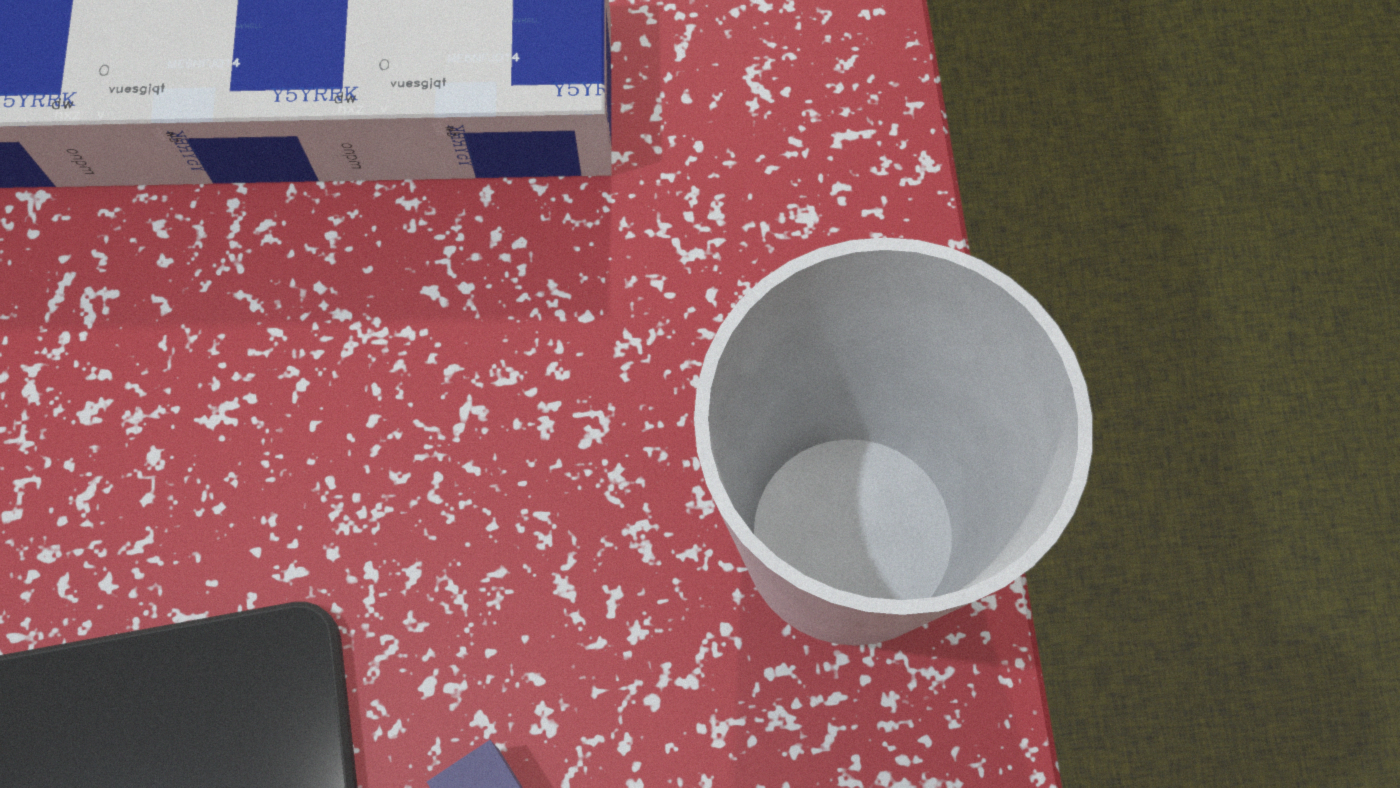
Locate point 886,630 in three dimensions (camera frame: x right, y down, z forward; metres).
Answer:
(0.044, 0.056, 0.371)

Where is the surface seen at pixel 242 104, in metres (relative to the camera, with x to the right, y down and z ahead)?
(-0.127, -0.080, 0.437)

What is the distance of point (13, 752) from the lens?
0.406 meters

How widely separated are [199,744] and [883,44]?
0.930 ft

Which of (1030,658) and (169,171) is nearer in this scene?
(1030,658)

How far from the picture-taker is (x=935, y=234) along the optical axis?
465 millimetres

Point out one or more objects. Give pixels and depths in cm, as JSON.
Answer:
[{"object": "cup", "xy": [890, 435], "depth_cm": 43.2}]

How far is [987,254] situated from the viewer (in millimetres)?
1481

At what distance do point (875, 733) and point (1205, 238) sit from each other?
1.178 meters

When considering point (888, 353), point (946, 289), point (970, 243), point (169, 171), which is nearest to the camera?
point (946, 289)

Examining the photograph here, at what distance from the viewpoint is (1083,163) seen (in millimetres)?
1513

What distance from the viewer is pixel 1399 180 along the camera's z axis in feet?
4.943

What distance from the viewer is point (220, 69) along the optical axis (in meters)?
0.441

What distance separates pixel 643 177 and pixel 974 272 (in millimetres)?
148

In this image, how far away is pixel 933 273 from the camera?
358 millimetres

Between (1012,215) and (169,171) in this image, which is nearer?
(169,171)

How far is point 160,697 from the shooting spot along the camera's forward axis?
1.346 ft

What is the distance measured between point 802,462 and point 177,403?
178 millimetres
